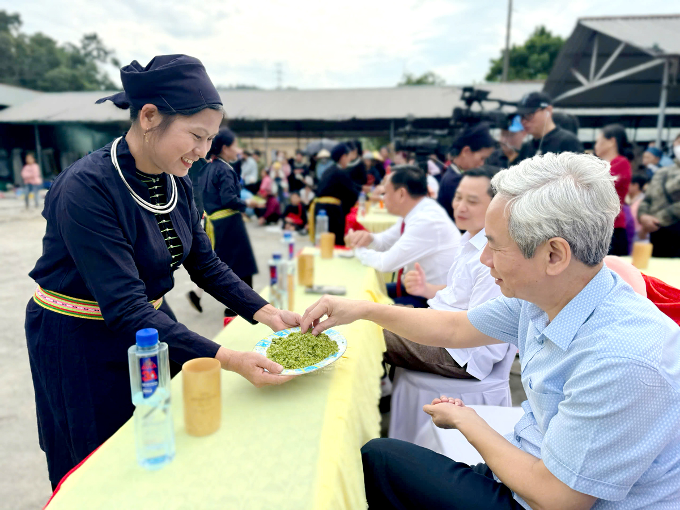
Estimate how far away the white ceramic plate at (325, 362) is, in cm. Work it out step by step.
Endpoints: (256, 352), (341, 334)
Physical size: about 30.8 cm
Size in the image = sqrt((341 - 256)^2 + (352 - 334)^2) = 87 px
Focal length: about 420 px
Depth = focal length * physical size / size in the image = 420 * 30.8 / 87 = 148.7 cm
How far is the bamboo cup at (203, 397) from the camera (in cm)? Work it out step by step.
Endpoints: (201, 357), (201, 436)
Physical size: about 19.9 cm
Size in the image = 436 - 357 = 79 px
Depth = focal length * physical size / size in the image = 420 * 19.9 / 79 = 105.8 cm
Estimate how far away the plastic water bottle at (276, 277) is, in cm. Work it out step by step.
Endpoints: (275, 253), (277, 308)
Physical size: about 26.9 cm
Size in the image = sqrt((277 - 275)^2 + (308 - 253)^2) = 55 px
Depth = focal length * physical size / size in the image = 420 * 26.9 / 55 = 205.4 cm
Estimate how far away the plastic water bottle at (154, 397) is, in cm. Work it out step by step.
Endpoints: (146, 328), (157, 467)
Physical size: about 32.3 cm
Size in the image = sqrt((157 - 146)^2 + (467 - 328)^2) = 139 px
Depth = focal length * physical size / size in the image = 420 * 32.3 / 139 = 97.6 cm
